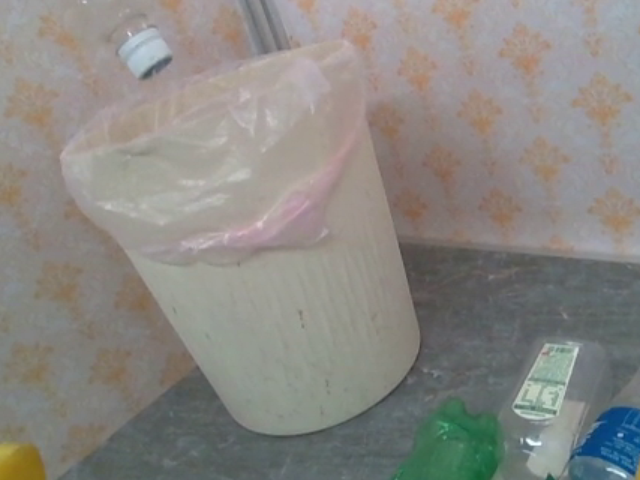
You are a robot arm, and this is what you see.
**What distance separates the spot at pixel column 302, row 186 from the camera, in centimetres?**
42.8 cm

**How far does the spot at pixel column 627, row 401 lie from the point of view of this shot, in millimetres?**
362 mm

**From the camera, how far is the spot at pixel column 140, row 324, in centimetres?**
74.3 cm

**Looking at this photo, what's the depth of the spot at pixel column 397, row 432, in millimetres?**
494 mm

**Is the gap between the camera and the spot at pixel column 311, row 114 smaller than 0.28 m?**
no

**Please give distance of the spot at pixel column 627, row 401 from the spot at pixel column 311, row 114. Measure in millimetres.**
281 mm

